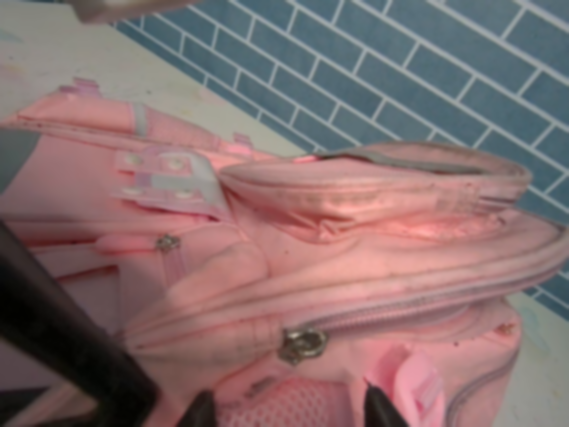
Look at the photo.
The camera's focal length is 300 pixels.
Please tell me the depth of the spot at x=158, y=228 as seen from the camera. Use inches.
7.1
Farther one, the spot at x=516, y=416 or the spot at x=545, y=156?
spot at x=545, y=156
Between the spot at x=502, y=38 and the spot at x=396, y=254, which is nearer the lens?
spot at x=396, y=254
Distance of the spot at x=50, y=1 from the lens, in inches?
24.0
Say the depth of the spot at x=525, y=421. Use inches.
12.0
